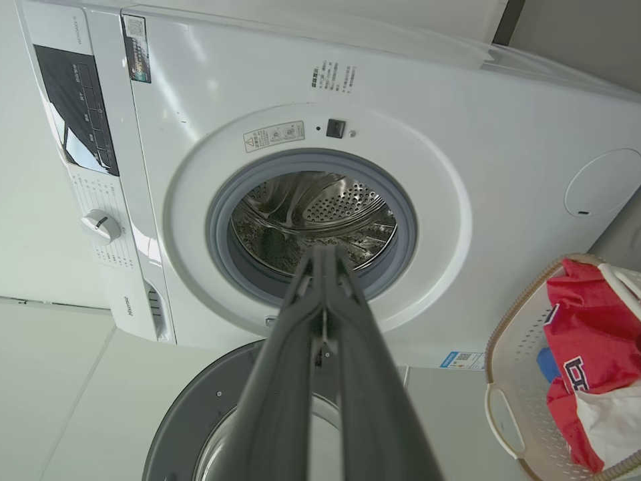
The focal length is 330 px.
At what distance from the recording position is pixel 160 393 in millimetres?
1027

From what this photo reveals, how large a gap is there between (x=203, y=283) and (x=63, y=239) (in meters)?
0.828

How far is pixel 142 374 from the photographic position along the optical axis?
42.23 inches

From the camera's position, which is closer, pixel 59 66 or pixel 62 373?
pixel 59 66

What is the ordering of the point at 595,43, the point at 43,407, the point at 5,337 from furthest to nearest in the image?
the point at 5,337 → the point at 43,407 → the point at 595,43

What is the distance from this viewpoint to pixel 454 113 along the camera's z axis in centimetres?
38.1

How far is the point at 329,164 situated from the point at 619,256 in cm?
48.2

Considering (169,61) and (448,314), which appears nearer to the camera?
(169,61)

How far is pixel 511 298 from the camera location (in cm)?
60.4

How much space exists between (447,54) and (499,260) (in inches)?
13.01

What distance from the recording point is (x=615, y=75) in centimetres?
53.7

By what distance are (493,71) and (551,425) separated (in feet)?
1.724

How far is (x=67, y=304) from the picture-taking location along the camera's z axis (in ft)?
4.264

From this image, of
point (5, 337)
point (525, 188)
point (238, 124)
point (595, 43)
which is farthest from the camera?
point (5, 337)

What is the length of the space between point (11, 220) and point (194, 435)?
99.7 cm

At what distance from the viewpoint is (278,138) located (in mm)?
420

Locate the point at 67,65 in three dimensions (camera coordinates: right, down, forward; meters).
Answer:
(-0.279, -0.193, 0.351)

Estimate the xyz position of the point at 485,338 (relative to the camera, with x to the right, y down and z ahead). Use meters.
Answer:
(0.341, 0.203, 0.682)

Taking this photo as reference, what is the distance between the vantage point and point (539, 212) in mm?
476

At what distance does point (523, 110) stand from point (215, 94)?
1.166 ft

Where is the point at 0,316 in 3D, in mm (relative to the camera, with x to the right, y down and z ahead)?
(-1224, 293, 1217)

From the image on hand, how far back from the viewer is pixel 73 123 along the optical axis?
0.400 metres
